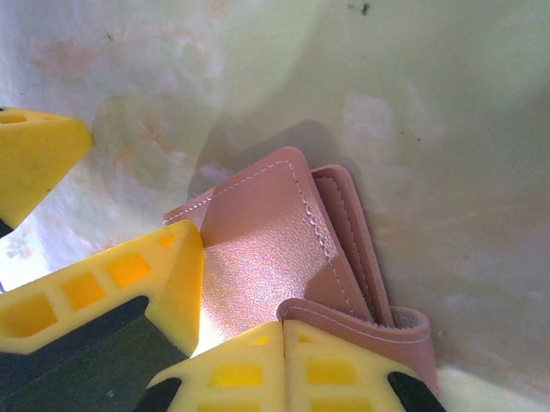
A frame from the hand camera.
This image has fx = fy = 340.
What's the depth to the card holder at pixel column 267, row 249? ~4.0 inches
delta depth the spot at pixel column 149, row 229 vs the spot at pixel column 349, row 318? ~2.9 inches
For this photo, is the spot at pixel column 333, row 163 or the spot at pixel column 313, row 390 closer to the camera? the spot at pixel column 313, row 390
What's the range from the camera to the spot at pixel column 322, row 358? ~2.8 inches
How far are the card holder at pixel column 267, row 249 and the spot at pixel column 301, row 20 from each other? ~2.4 inches
